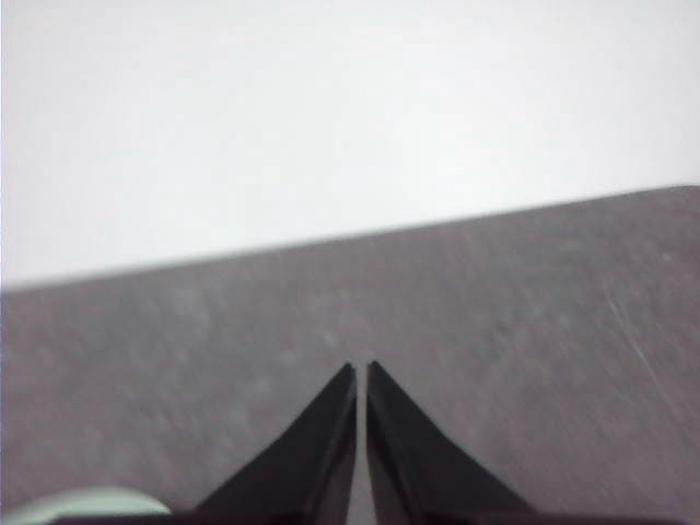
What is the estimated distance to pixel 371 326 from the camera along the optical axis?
0.521m

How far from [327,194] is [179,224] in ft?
0.729

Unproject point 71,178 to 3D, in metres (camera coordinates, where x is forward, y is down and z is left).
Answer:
(0.689, -0.115, 0.399)

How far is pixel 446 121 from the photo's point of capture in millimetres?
688

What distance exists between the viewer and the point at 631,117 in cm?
70.1

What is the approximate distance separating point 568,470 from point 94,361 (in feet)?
1.552

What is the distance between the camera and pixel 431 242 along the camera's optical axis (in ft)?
2.306

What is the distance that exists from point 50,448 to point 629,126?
78.9 centimetres

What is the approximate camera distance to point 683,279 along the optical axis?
0.518m

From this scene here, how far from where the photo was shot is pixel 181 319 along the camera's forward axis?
0.594 meters

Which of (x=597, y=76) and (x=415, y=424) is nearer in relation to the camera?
(x=415, y=424)

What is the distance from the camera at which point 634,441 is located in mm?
338

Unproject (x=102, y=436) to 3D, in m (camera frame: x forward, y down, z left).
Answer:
(0.421, 0.150, 0.218)

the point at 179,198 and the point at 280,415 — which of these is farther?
the point at 179,198

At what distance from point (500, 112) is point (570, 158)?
0.425 ft

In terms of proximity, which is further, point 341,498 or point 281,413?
point 281,413

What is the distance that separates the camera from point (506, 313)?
50.6 centimetres

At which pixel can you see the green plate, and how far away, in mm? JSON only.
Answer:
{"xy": [82, 504], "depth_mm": 325}
